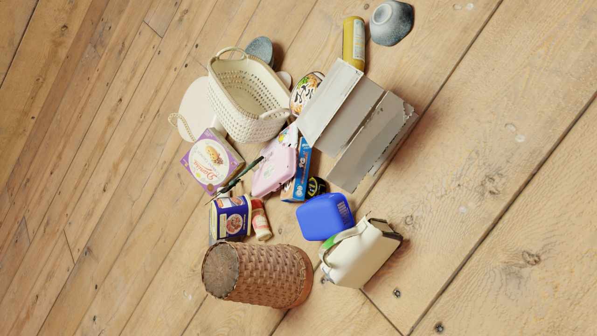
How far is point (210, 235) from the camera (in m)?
1.175
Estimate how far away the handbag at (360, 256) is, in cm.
82.9
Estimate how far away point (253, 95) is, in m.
1.036
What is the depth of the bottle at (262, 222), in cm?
110.8
